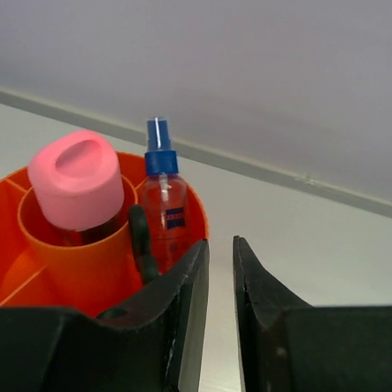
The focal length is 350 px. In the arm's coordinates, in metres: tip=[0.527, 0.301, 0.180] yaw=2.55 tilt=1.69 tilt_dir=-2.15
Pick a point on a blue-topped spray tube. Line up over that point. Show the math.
Blue-topped spray tube: pixel (163, 196)
Where the gripper would land: (202, 377)
Gap right in the image: about -0.035 m
Gap up in the image: about 0.073 m
Image right, in the arm's axes = (cos(yaw), sin(yaw)) = (cos(2.55), sin(2.55)) = (-0.830, 0.558)
Image up, in the arm's axes = (-sin(yaw), cos(yaw)) = (-0.558, -0.830)
Move = gap right * image right + gap up * image up = -0.035 * (-0.830, 0.558) + 0.073 * (-0.558, -0.830) = (-0.012, -0.080) m
Goal = tip + move = (0.527, 0.301) + (-0.012, -0.080) = (0.515, 0.221) m
Distance to move = sqrt((-0.012)^2 + (-0.080)^2) = 0.081 m
Lined up already (within 0.02 m)? 0.081 >= 0.02, so no
